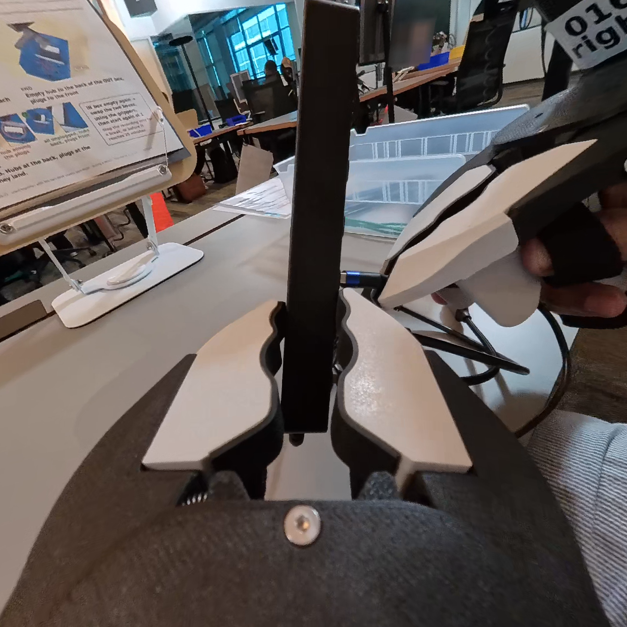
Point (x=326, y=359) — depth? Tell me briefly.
126 millimeters, roughly.

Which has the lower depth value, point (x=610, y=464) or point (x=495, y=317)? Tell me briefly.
Point (x=495, y=317), it seems.

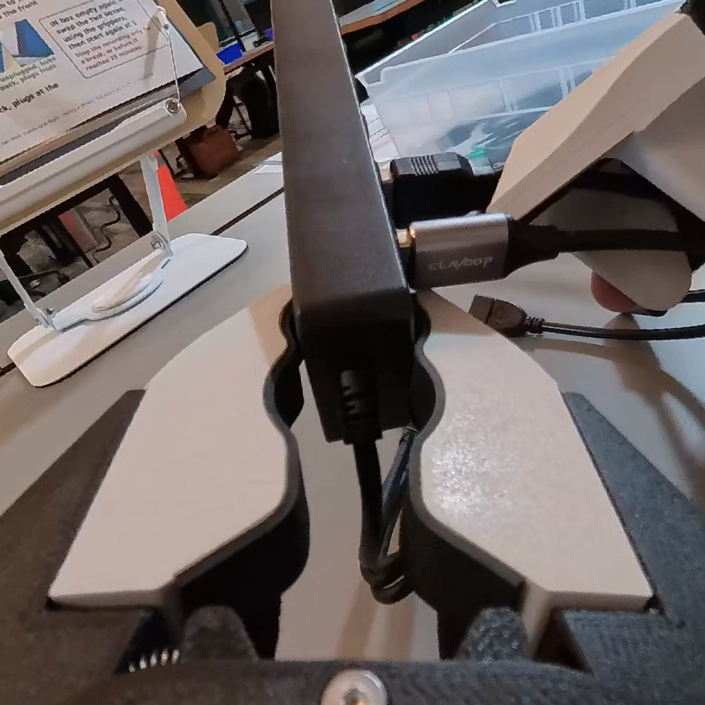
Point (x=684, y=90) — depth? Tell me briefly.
109 millimeters, roughly.

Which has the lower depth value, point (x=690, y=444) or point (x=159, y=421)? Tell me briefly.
Point (x=159, y=421), it seems.

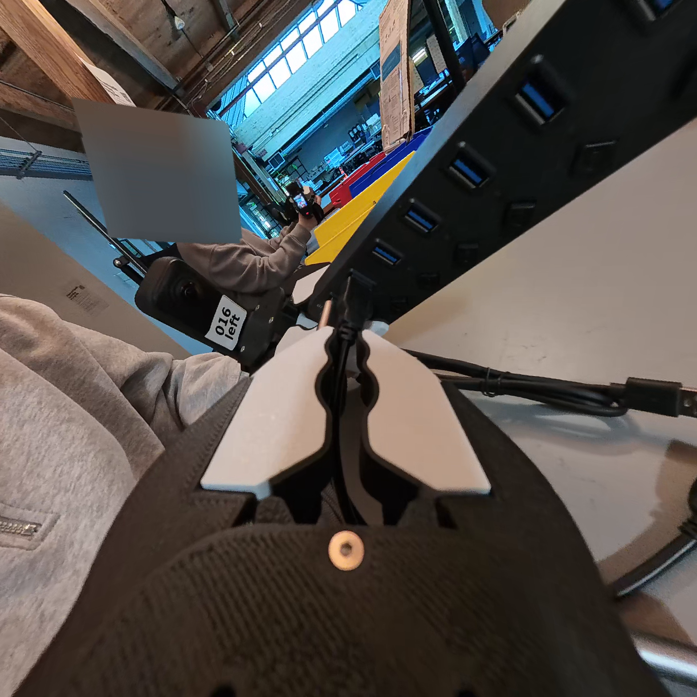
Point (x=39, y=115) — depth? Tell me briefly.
3242 millimeters, roughly.

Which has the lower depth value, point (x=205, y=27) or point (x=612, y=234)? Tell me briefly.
Point (x=612, y=234), it seems.

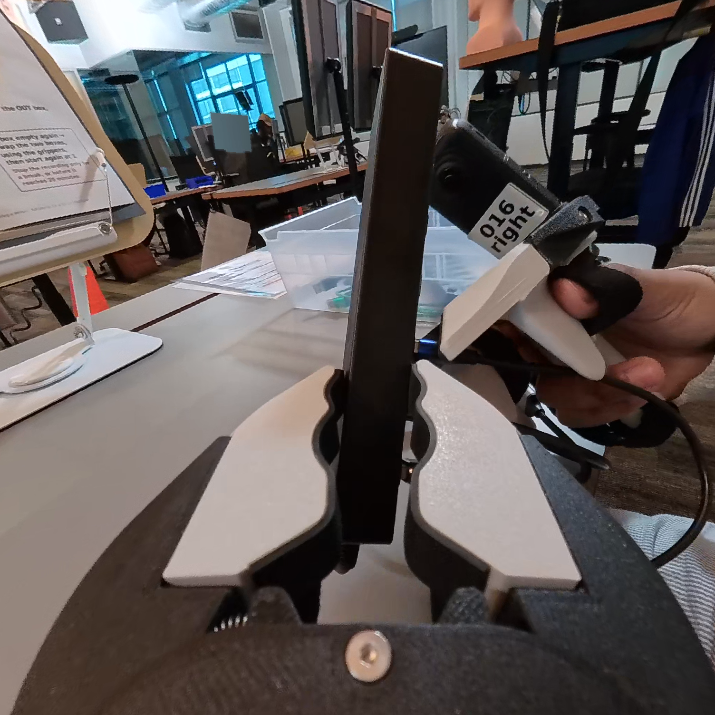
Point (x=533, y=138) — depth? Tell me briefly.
4507 millimeters, roughly.

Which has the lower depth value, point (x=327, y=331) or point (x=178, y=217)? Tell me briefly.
Point (x=327, y=331), it seems.

